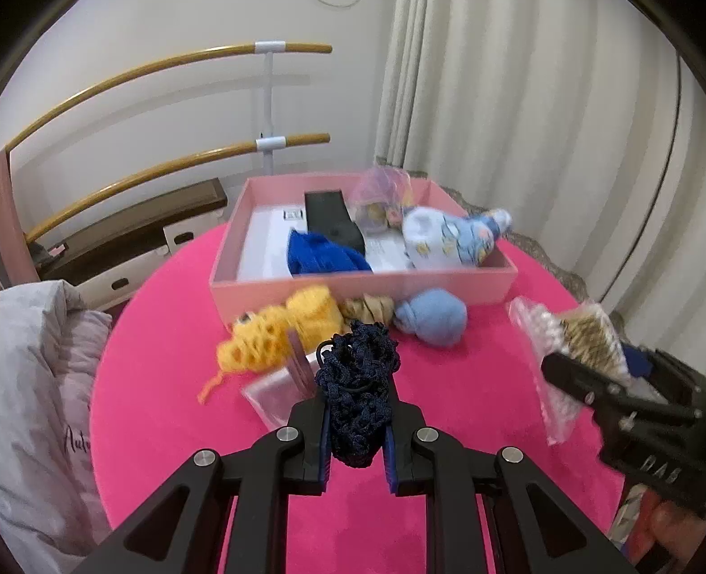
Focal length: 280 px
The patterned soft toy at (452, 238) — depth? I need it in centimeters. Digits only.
27.7
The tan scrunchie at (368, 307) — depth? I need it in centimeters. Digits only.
24.2
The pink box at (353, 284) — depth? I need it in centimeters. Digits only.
24.2
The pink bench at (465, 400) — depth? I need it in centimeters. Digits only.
21.0
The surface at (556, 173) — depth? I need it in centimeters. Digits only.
83.3
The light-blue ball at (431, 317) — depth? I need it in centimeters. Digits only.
23.4
